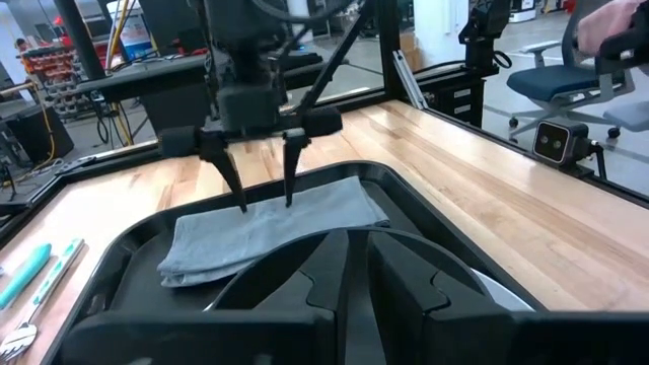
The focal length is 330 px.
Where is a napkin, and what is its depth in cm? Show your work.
Location: (303, 219)
Opposite edges: (166, 256), (379, 206)
Span in the image = √((379 − 166)² + (256 − 206)²) = 219 px
Actual span ≈ 23.4 cm
Distance = focal length × actual span / span in the image = 330 × 23.4 / 219 = 35.3 cm
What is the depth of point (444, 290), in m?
0.065
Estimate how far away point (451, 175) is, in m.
0.435
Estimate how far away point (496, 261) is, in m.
0.292
